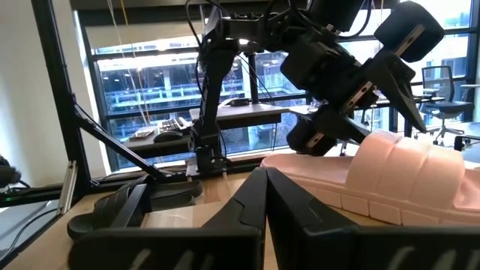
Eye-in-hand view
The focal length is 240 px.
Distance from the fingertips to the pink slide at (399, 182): 173 millimeters.
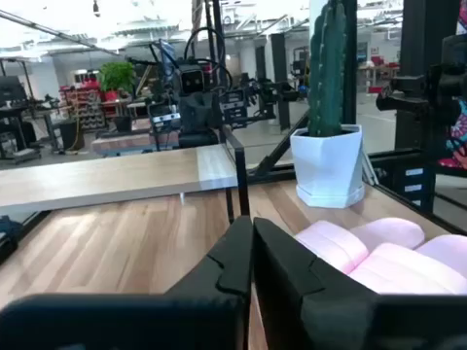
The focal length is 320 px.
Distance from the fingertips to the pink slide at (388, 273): 266 millimeters.
